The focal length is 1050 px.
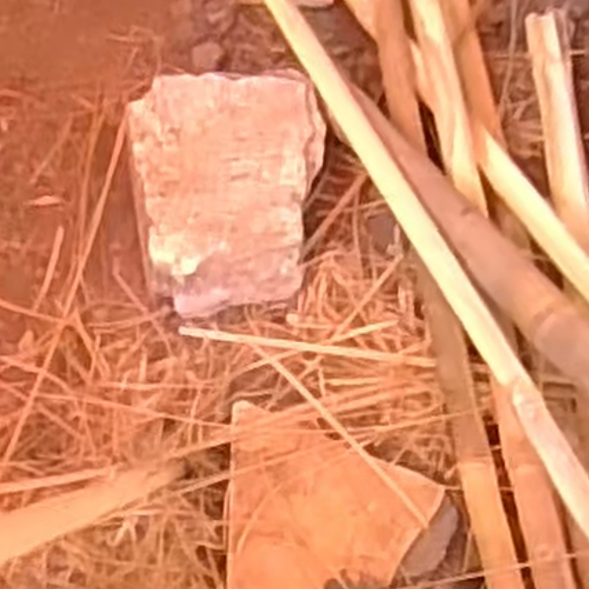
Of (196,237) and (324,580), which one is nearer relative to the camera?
(324,580)

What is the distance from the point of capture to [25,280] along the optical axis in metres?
0.919

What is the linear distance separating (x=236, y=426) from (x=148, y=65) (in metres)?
0.414

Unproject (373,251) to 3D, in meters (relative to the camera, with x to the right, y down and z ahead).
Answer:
(0.067, -0.035, 0.927)

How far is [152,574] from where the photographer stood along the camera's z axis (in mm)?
741

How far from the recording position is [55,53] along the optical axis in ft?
3.463

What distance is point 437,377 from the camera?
827mm

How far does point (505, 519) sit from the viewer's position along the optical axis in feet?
2.505

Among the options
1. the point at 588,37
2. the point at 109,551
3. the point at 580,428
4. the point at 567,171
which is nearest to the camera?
the point at 109,551

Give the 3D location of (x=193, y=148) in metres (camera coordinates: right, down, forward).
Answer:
(-0.084, -0.119, 0.885)

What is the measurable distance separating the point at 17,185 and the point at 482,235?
0.434 m

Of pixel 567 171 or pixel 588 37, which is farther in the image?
pixel 588 37

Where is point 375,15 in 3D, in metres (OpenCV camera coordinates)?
(0.073, -0.252, 1.010)

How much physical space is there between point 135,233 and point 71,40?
258 mm

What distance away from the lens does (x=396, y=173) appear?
868 millimetres

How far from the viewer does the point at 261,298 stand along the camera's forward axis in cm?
86.8

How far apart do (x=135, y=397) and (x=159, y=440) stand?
0.048 m

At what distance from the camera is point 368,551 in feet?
2.525

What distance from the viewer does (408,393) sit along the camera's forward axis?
2.715ft

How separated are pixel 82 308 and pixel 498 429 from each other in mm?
358

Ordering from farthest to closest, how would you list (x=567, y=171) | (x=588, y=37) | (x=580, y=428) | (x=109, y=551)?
(x=588, y=37)
(x=567, y=171)
(x=580, y=428)
(x=109, y=551)

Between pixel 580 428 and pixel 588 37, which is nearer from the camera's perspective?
pixel 580 428

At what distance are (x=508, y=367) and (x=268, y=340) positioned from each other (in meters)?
0.191
